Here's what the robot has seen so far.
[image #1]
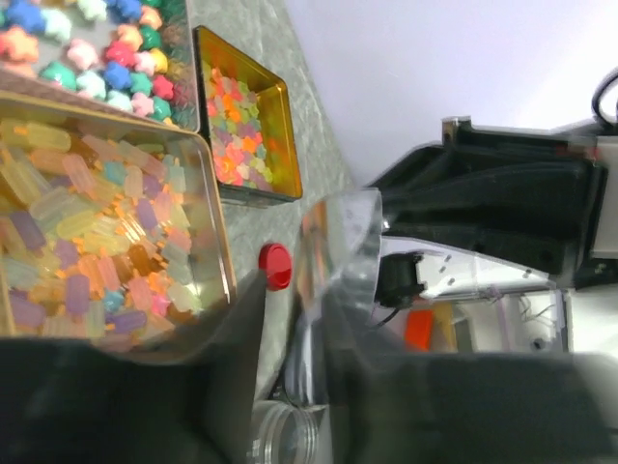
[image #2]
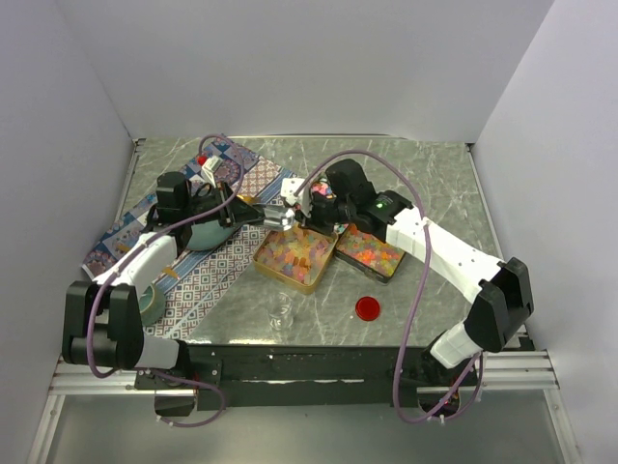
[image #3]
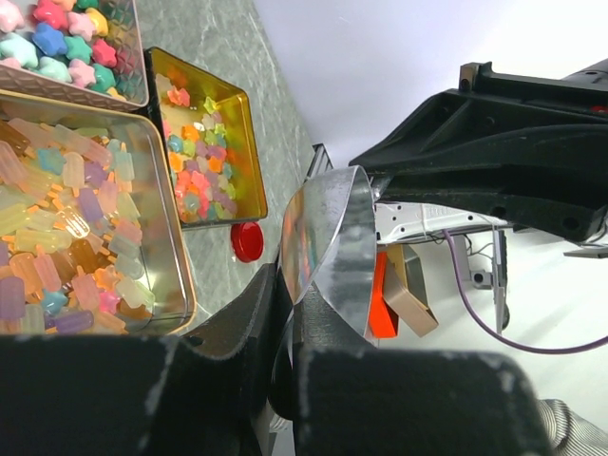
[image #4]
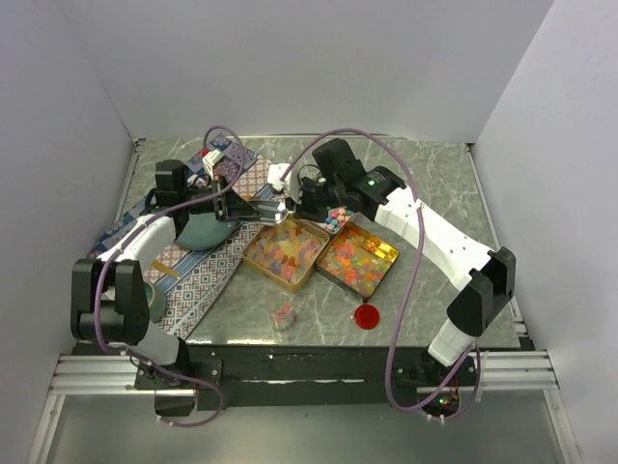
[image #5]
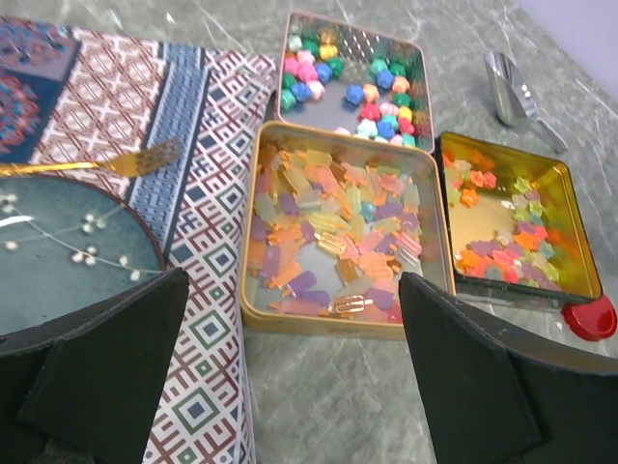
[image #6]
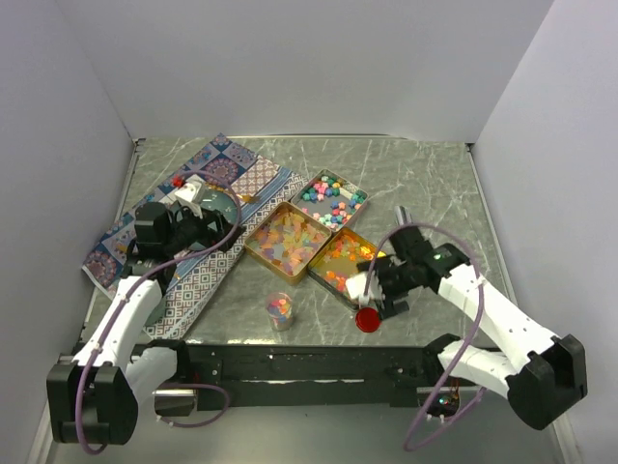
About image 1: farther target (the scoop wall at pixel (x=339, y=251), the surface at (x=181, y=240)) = surface at (x=181, y=240)
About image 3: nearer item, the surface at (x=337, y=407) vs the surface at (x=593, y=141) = surface at (x=337, y=407)
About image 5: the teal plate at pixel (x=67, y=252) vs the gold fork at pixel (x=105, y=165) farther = gold fork
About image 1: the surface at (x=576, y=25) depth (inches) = 23.7
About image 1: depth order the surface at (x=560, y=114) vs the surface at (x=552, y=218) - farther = surface at (x=560, y=114)
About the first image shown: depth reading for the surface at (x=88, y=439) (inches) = 1.4
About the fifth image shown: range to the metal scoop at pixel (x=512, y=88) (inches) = 20.1
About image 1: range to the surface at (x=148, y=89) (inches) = 13.8
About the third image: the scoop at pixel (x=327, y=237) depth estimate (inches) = 5.0
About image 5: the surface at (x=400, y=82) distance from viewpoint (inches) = 18.7
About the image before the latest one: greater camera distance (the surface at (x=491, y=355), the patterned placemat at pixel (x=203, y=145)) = patterned placemat at pixel (x=203, y=145)
